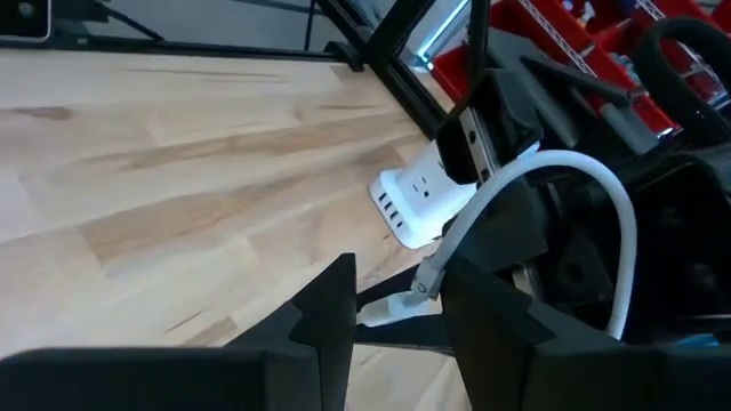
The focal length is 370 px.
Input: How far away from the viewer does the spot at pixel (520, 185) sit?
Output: 135 mm
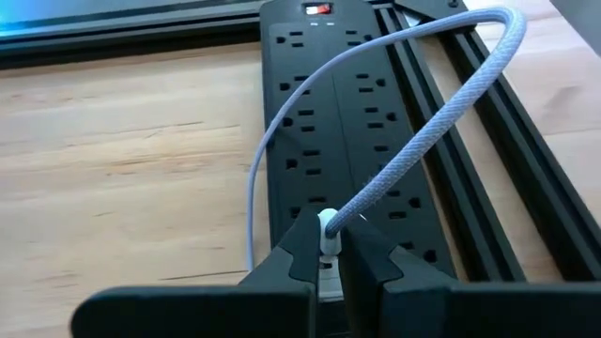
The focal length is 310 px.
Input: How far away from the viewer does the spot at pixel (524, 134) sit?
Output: 204 mm
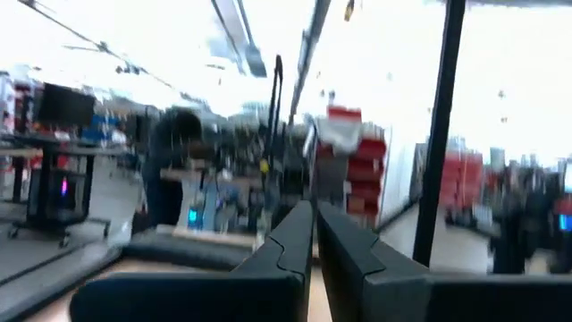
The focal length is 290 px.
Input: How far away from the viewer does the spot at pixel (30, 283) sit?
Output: 2006 mm
